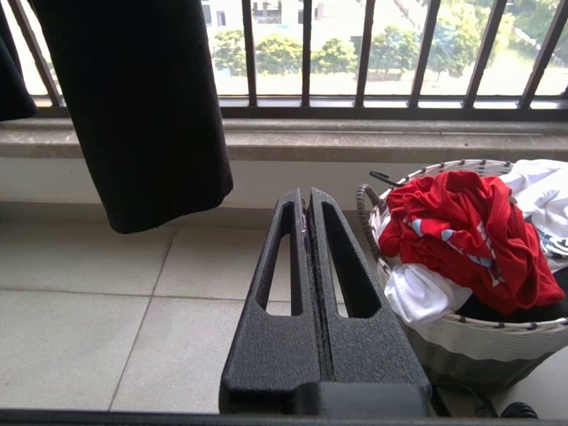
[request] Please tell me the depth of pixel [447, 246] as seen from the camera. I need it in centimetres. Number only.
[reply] 49.1
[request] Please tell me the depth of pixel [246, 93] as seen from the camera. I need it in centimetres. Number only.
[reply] 94.8
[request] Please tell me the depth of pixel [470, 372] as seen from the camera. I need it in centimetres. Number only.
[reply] 61.3
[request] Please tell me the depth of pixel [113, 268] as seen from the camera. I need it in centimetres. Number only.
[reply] 96.5
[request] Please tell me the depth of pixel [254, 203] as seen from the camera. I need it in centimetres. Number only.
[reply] 101.3
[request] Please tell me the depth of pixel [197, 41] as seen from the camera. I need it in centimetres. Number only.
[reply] 25.4
